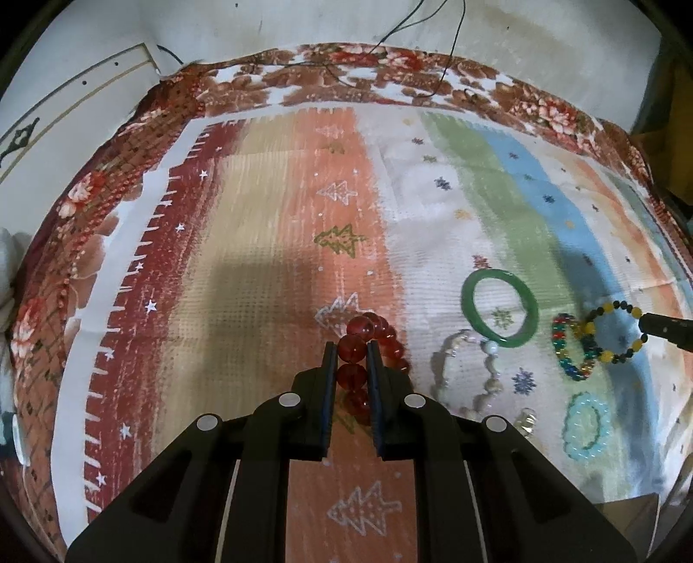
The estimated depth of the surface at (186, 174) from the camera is 27.9 centimeters.
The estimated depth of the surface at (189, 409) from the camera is 14.2 centimeters.
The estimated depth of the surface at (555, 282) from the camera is 22.3 centimeters.
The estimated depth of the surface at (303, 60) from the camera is 53.3 centimeters.
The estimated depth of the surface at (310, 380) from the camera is 9.4 centimeters.
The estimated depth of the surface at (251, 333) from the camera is 17.9 centimeters.
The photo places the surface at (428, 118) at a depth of 40.2 centimeters.
